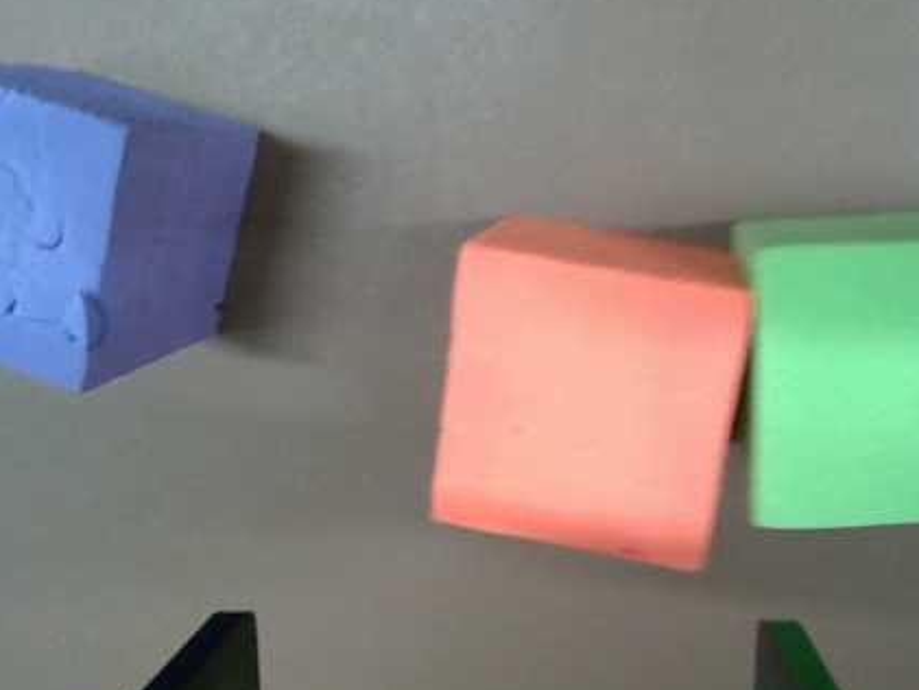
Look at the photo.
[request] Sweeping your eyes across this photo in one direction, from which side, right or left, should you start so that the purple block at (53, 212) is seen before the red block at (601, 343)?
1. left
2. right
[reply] 1
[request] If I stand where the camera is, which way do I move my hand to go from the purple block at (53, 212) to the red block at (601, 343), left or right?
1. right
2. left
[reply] 1
